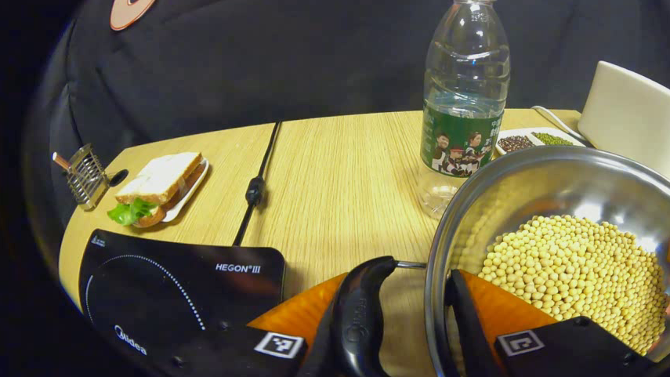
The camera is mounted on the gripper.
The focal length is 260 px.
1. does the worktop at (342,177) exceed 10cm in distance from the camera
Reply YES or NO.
YES
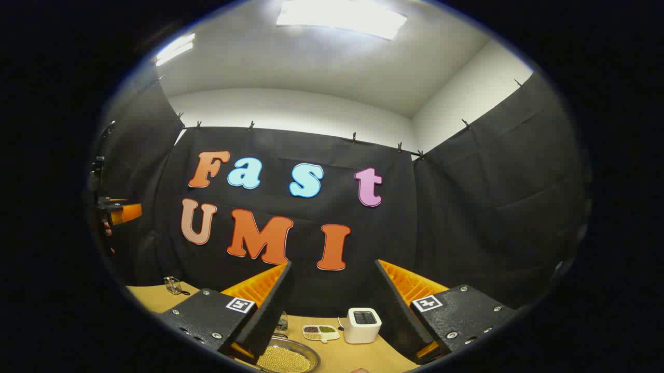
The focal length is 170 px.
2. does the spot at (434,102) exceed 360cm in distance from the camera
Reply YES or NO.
NO
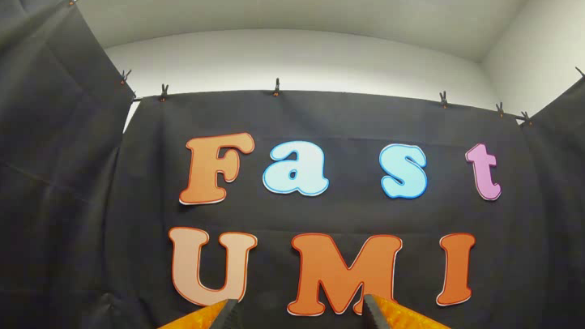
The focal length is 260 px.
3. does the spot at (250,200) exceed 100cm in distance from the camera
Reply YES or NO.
NO
